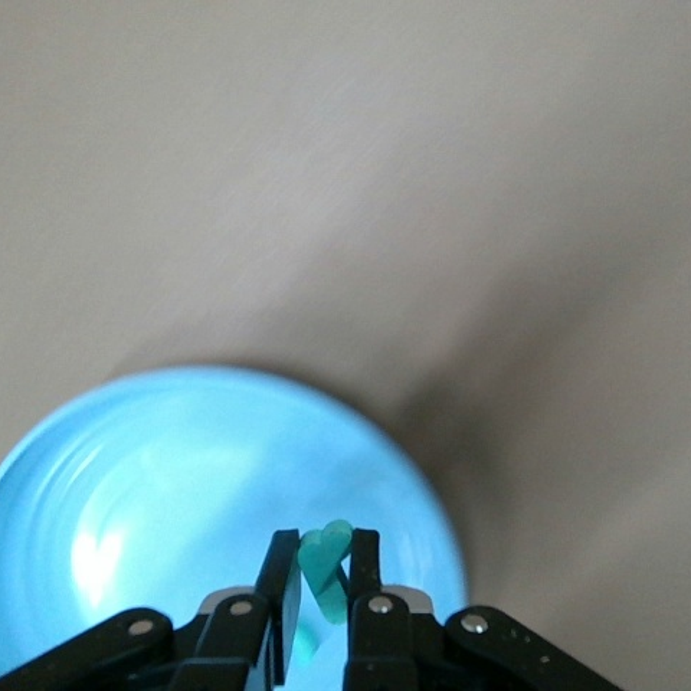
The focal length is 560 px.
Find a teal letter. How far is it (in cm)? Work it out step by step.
Pixel: (327, 546)
Opposite edges: (319, 609), (326, 526)
Size in pixels = sqrt((326 - 319)**2 + (609 - 526)**2) = 83 px
Real size ~ 2.2 cm
Depth = focal length * real size / size in pixels = 560 * 2.2 / 83 = 14.8 cm
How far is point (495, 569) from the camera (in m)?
0.236
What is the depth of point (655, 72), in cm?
20.5
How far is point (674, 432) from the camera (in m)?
0.225
